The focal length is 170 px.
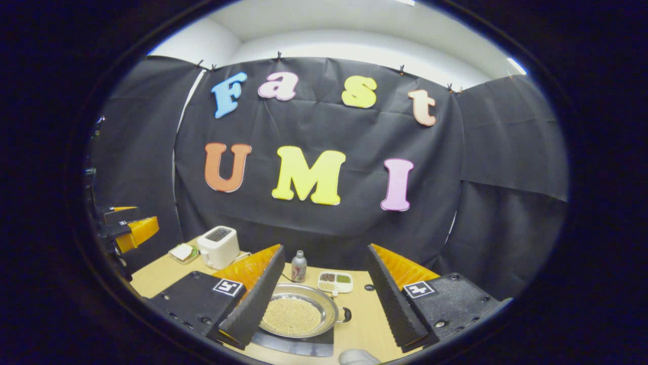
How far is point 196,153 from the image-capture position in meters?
0.798

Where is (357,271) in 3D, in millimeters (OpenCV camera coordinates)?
(161, 497, 729)

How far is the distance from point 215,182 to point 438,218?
4.450 feet

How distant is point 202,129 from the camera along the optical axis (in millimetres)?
793

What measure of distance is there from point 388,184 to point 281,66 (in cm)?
106.6

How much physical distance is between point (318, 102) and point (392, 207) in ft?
2.512

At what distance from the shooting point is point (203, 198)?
81.5 cm

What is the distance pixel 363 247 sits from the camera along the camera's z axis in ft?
2.763

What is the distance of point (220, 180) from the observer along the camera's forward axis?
2.665 ft

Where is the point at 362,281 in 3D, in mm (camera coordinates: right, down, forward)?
(173, 512, 646)

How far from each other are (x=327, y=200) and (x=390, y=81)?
0.924 metres

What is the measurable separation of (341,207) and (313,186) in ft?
0.631

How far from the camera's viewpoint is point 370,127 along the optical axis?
81.9 cm

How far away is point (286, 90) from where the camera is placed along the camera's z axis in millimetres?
786

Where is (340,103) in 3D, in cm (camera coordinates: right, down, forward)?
(7.9, -52.7, 80.9)

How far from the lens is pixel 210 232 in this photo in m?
0.619

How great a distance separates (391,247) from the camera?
0.836m

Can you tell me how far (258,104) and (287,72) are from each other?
1.015ft
